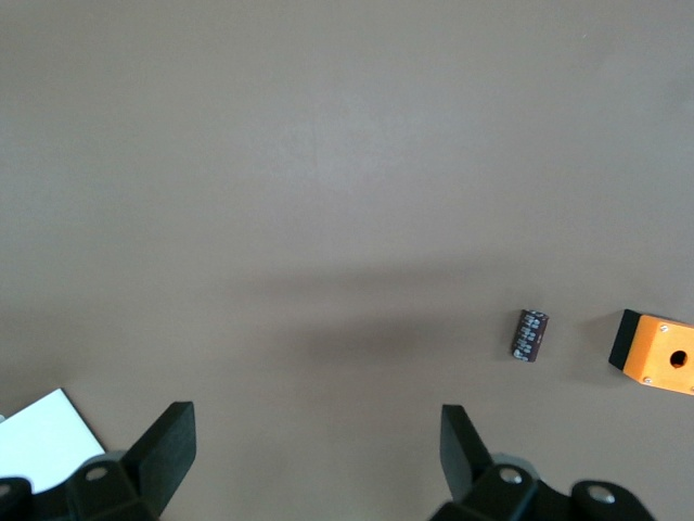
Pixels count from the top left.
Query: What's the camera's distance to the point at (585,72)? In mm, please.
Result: 498 mm from the camera.
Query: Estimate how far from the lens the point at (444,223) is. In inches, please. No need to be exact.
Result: 21 in, roughly.
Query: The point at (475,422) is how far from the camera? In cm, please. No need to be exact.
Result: It's about 57 cm away.
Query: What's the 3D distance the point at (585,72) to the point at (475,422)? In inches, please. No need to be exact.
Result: Around 18 in.
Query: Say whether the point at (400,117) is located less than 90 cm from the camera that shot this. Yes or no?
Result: yes
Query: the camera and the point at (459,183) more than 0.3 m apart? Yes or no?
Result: yes
